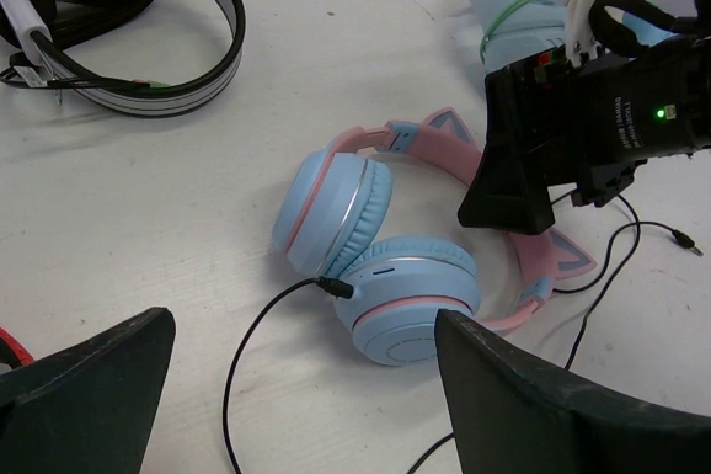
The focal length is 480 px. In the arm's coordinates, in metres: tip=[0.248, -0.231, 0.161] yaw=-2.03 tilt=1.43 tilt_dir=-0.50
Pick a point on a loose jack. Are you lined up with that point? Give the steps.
Loose jack: pixel (685, 246)
Where the gripper would land if lowered straight down: (241, 424)
Gap right in the image: about 0.377 m
Gap up in the image: about 0.172 m
Image right, in the arm's axes = (cos(yaw), sin(yaw)) = (cos(-2.03), sin(-2.03)) = (-0.443, -0.896)
Image up, in the arm's axes = (-sin(yaw), cos(yaw)) = (0.896, -0.443)
Move = gap right * image right + gap up * image up = 0.377 * (-0.443, -0.896) + 0.172 * (0.896, -0.443) = (-0.013, -0.414) m
New position = tip + move = (0.248, -0.231) + (-0.013, -0.414) = (0.235, -0.645) m
Length of the move = sqrt((-0.013)^2 + (-0.414)^2) = 0.414 m
Lined up (within 0.02 m)? 0.414 >= 0.02, so no
